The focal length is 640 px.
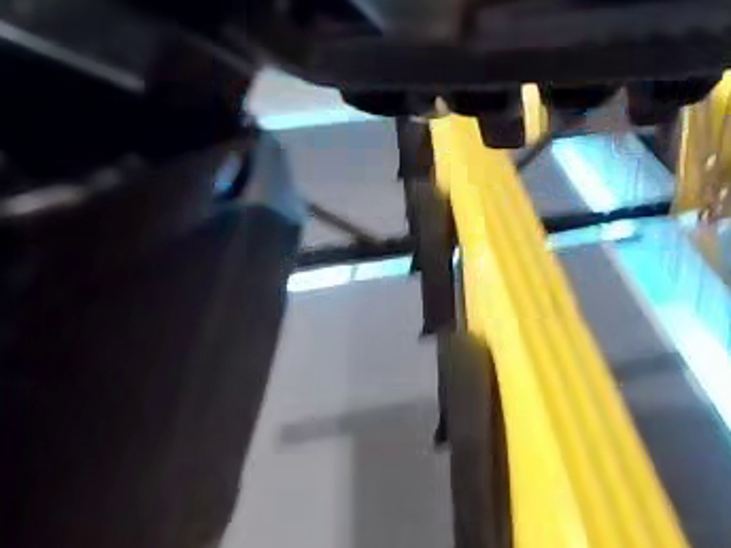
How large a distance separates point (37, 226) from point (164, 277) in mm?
13

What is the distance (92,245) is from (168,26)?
2.0 cm

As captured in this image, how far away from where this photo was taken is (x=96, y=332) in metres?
0.050

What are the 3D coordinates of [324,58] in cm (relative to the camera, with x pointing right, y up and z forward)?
(-0.4, 2.1, 6.4)

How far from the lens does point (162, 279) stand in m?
0.053

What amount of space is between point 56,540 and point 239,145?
0.033 metres

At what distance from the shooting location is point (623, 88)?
0.090 m

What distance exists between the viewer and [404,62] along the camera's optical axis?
0.210 feet

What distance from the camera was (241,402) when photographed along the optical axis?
7.0 centimetres

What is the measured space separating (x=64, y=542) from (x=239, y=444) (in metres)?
0.022

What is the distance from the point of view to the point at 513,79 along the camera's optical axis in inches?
2.55

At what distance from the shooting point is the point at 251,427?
76 mm

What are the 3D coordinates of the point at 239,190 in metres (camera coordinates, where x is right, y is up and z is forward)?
(-0.011, 0.007, 0.057)

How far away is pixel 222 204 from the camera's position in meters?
0.056

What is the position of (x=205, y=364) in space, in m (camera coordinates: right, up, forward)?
(-0.014, -0.008, 0.061)

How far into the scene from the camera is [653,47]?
0.058 metres

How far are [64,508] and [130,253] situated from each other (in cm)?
2.0

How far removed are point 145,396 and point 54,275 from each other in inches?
0.60
